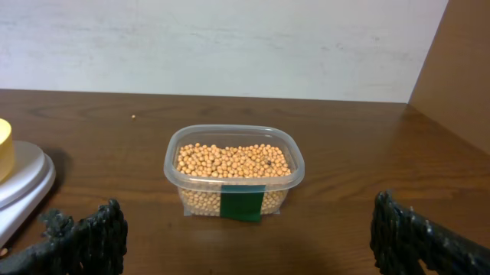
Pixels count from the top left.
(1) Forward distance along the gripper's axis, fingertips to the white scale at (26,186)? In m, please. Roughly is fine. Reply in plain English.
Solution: The white scale at (26,186) lies ahead of the gripper tips, along the gripper axis, by 0.15 m.
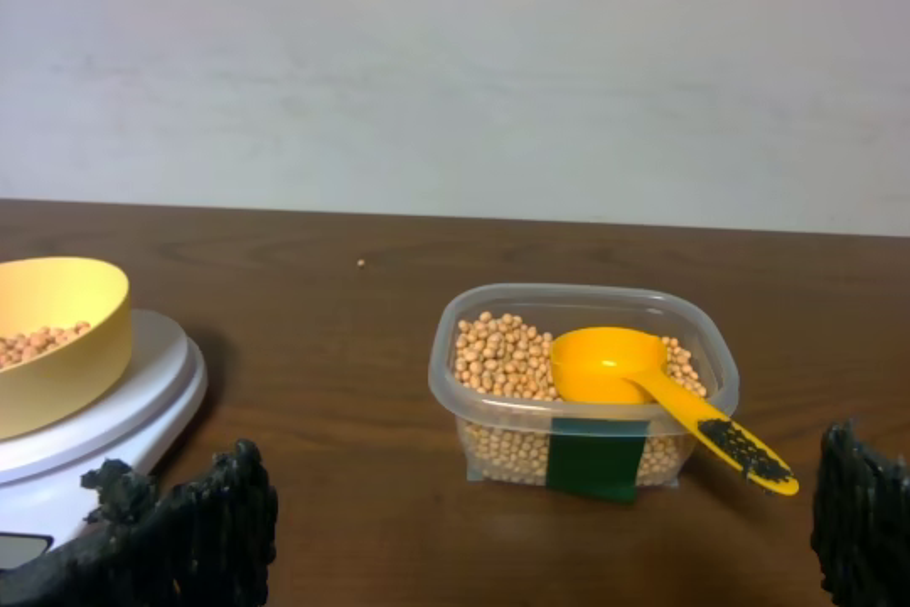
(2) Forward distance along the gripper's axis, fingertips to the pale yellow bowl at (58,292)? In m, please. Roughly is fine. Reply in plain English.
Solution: The pale yellow bowl at (58,292) lies ahead of the gripper tips, along the gripper axis, by 0.22 m.
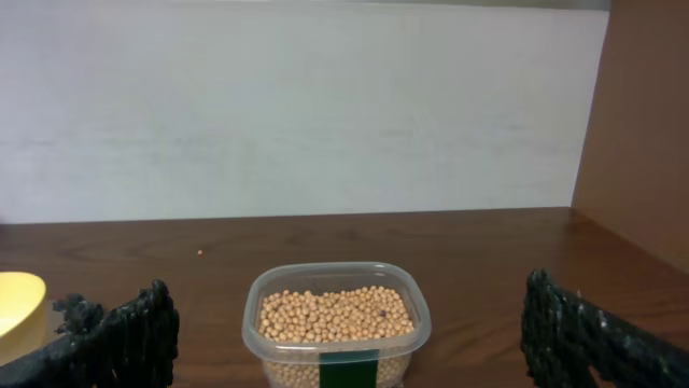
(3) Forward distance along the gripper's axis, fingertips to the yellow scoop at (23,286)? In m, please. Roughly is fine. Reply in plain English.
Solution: The yellow scoop at (23,286) lies ahead of the gripper tips, along the gripper axis, by 0.17 m.
